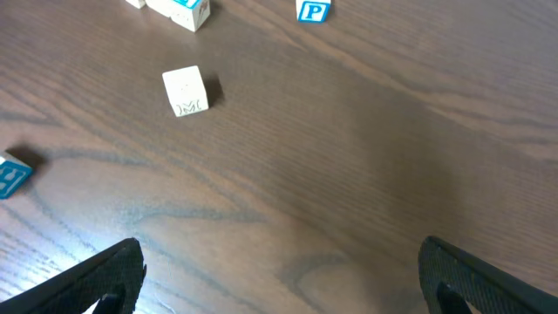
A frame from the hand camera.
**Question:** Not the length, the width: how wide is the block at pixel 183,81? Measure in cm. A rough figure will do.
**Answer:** About 3 centimetres.

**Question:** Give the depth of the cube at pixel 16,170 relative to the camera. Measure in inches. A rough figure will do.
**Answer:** About 8 inches.

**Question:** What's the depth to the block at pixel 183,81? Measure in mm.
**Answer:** About 239 millimetres.

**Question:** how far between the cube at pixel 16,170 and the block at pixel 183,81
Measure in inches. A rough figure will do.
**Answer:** About 6 inches.

